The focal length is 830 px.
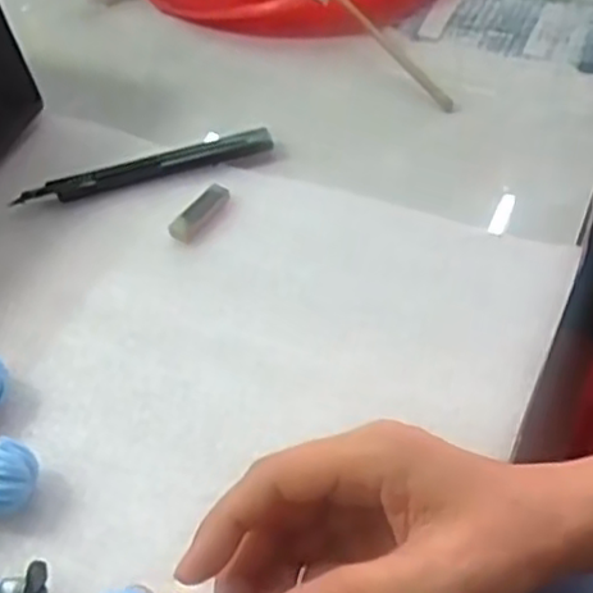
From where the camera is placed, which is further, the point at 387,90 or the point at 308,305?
the point at 387,90

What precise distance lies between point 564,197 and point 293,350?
17.1 centimetres

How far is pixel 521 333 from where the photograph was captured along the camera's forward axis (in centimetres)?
36.1

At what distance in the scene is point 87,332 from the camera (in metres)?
0.399

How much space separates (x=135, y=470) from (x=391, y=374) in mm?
114

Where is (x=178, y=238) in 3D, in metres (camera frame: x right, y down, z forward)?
(-0.059, -0.029, 0.428)

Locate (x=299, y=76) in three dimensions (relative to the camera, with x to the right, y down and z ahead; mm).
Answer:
(2, -140, 533)

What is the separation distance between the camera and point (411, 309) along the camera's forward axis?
386 millimetres

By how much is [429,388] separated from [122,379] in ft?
0.445

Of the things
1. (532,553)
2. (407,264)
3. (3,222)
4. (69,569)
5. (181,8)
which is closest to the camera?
(532,553)

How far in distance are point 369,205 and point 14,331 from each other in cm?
18.3

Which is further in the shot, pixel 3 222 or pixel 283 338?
pixel 3 222

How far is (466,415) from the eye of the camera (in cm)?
34.0

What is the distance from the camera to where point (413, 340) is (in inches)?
14.70

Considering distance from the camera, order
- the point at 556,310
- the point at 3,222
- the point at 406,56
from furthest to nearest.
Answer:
the point at 406,56, the point at 3,222, the point at 556,310

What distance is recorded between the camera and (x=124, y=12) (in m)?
0.605

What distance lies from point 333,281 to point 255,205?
0.067 meters

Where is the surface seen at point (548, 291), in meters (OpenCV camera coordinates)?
(0.115, -0.002, 0.370)

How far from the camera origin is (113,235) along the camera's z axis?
17.13 inches

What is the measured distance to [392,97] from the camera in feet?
1.627

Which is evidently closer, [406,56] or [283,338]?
[283,338]

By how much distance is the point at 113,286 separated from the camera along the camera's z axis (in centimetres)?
41.4
